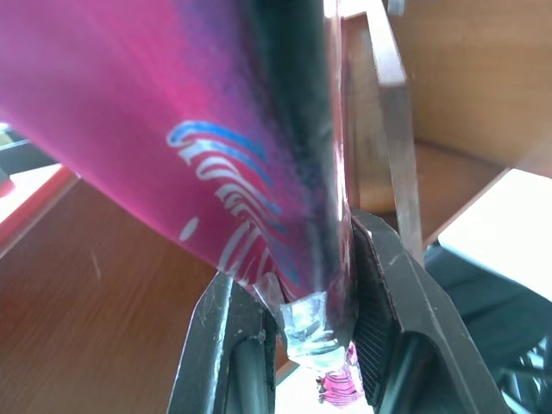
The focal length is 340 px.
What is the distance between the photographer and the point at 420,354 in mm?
59

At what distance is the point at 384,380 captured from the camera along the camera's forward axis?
0.211 feet

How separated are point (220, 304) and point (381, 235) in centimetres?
3.7

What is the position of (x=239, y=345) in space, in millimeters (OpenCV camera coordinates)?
(-7, 25, 61)

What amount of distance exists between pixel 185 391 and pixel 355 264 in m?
0.040

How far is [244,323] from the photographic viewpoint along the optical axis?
0.209 ft

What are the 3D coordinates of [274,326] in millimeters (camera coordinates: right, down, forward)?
(0, 24, 68)

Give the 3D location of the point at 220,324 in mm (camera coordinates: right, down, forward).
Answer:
(-10, 22, 63)

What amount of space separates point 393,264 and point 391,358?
18 mm

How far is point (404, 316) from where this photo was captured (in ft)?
0.198

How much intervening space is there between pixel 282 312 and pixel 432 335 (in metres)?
0.027

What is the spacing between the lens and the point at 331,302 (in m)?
0.063

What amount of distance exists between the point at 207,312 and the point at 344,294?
0.027 m

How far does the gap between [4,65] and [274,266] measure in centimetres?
4.5

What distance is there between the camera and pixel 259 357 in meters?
0.065

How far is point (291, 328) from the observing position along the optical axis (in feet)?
0.219

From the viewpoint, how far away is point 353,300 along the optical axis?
69 millimetres

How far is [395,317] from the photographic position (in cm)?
6.0
